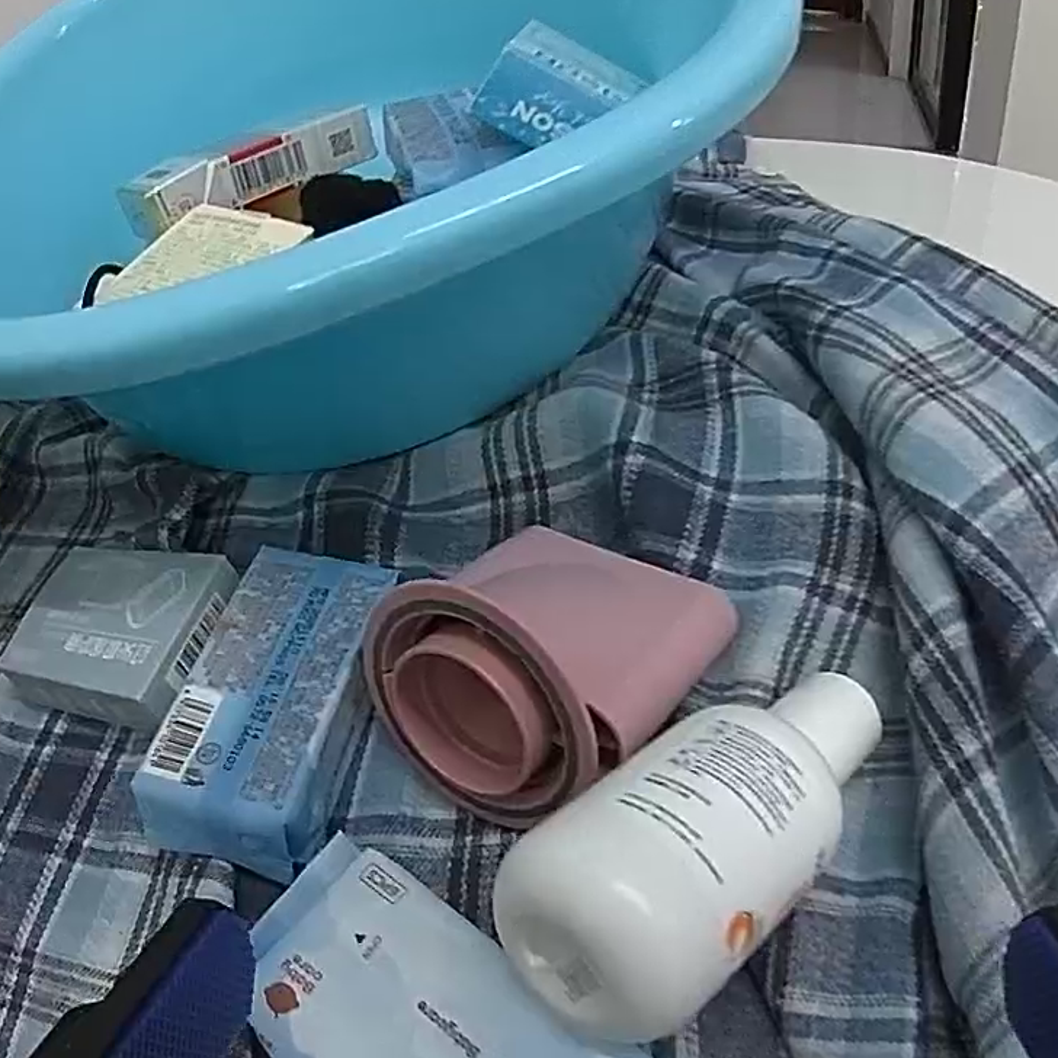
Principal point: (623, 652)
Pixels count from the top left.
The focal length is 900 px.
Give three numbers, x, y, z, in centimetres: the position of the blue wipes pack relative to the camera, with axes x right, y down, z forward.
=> -3.2, 6.9, 14.4
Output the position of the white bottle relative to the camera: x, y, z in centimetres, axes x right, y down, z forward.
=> 1.2, 2.8, 13.1
